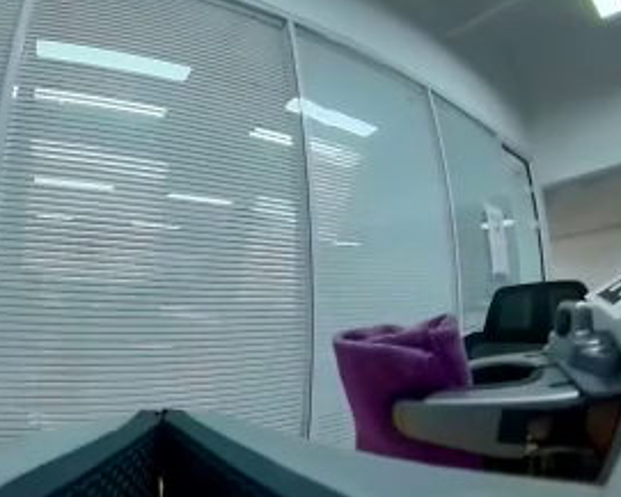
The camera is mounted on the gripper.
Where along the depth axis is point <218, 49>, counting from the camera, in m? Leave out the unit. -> 1.28
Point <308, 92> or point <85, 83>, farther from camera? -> point <308, 92>
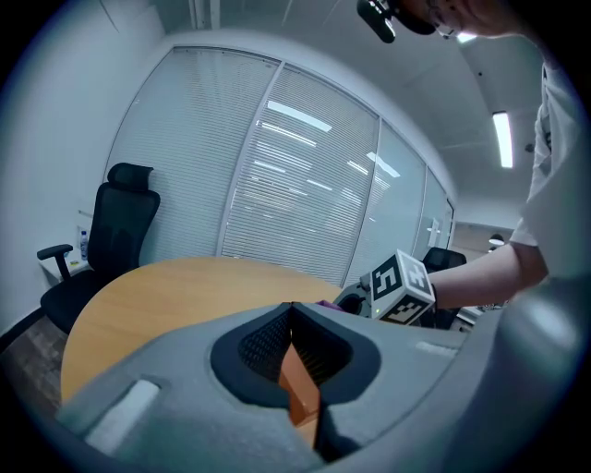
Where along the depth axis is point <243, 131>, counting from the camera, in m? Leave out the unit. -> 0.84
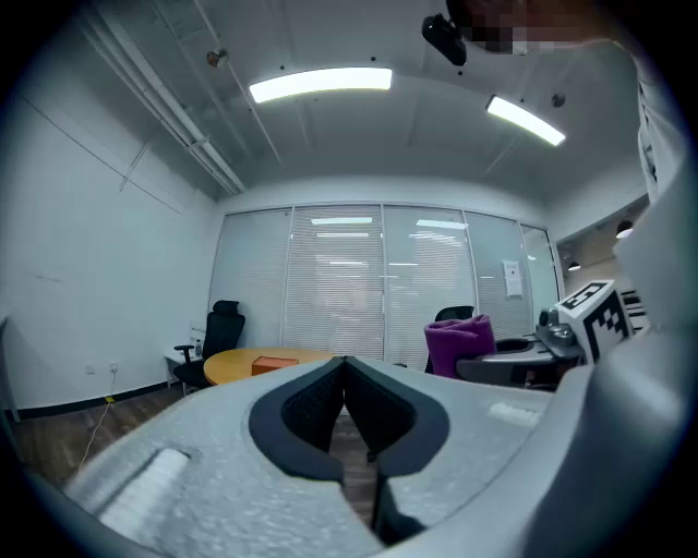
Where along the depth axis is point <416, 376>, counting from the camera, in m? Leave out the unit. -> 0.08
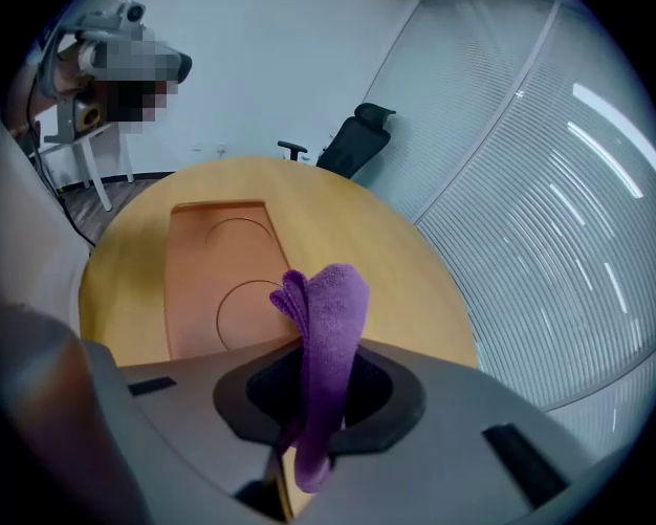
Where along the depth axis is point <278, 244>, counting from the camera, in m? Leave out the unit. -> 0.21
